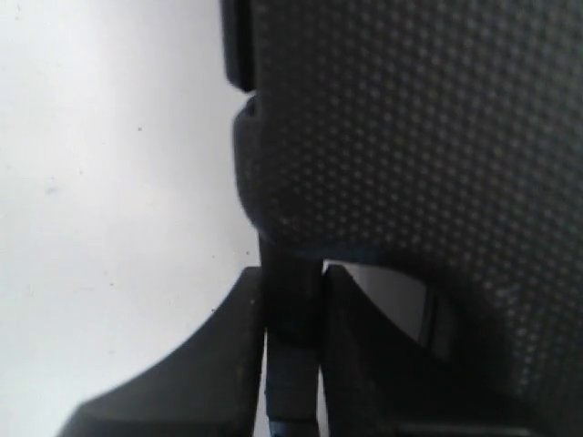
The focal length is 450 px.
Question: In three-dimensional space, how far apart are pixel x=322, y=313 and pixel x=183, y=396?
1. 2.6 centimetres 2. 4.8 centimetres
Answer: 2.

Question: What's the distance to pixel x=377, y=374 from the camera position?
1. 15.7 centimetres 2. 10.3 centimetres 3. 6.7 centimetres
Answer: 3.

Question: How much distance separates the camera from pixel x=577, y=108?
1. 5.2 centimetres 2. 9.9 centimetres
Answer: 1.

Question: How far is pixel x=480, y=313 located from pixel x=377, y=374?
1. 3.0 centimetres 2. 1.7 centimetres
Answer: 2.

